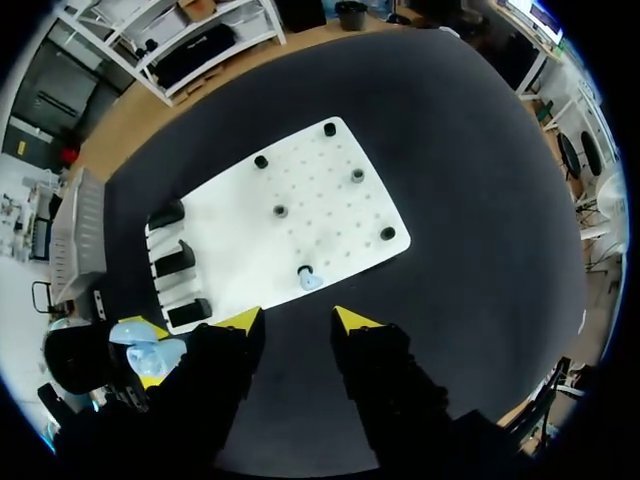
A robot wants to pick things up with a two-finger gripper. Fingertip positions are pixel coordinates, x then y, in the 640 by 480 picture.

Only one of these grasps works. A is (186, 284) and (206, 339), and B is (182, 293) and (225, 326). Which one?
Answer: A

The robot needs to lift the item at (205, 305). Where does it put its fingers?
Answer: [[190, 293], [202, 329]]

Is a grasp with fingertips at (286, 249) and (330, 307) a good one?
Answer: Yes

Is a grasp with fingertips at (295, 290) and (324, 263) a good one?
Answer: Yes

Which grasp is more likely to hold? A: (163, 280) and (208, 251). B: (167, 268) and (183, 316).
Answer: A

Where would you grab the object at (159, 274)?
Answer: [[177, 245], [186, 279]]

